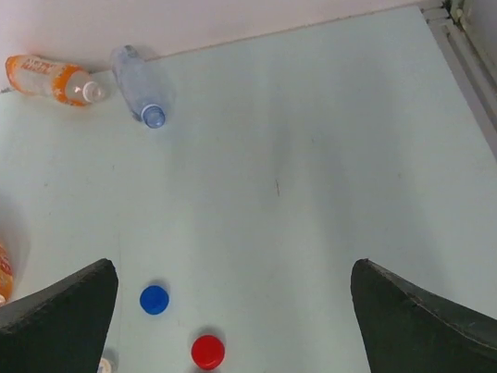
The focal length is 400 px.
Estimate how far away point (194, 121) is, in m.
0.58
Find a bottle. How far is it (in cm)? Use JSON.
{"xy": [136, 81], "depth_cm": 58.0}
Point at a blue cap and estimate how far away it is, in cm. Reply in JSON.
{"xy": [155, 299], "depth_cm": 42.6}
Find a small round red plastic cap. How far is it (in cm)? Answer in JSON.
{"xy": [206, 347], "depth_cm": 38.6}
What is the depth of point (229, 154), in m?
0.53
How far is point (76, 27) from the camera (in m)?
0.66
